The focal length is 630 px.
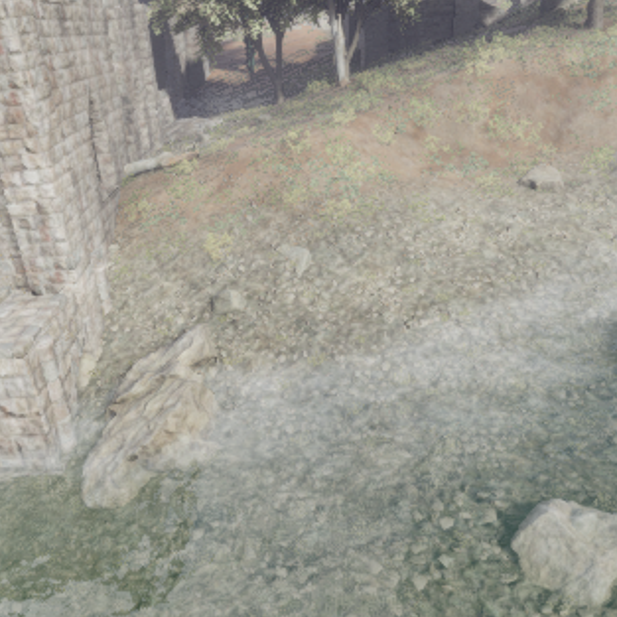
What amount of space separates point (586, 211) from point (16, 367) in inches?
659

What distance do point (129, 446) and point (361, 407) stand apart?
16.7 ft

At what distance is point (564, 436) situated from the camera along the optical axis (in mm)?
13154

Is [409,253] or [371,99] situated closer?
[409,253]

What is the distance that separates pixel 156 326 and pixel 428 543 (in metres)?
9.00

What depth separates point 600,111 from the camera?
24.1m

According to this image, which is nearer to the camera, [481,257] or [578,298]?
[578,298]

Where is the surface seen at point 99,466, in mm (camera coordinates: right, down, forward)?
(-4445, 3350, 12749)

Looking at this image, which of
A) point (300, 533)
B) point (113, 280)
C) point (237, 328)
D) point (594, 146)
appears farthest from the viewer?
point (594, 146)

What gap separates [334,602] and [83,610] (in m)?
4.36

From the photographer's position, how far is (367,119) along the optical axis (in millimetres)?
23025

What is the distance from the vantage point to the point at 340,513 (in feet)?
38.9

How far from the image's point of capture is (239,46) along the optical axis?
5043 cm

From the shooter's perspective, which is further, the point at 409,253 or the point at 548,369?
the point at 409,253

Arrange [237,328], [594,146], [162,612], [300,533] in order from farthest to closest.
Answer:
1. [594,146]
2. [237,328]
3. [300,533]
4. [162,612]

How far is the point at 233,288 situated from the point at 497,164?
10.8m

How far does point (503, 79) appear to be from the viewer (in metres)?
24.4

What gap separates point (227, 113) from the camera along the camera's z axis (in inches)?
1346

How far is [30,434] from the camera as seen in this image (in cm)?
1306

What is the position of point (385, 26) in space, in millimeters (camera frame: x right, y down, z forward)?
(3826, -15188, 35617)

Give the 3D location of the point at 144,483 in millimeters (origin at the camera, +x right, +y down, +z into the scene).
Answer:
(-3472, 3700, 12828)

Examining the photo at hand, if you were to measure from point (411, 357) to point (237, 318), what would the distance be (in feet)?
14.9

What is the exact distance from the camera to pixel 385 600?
1035 cm
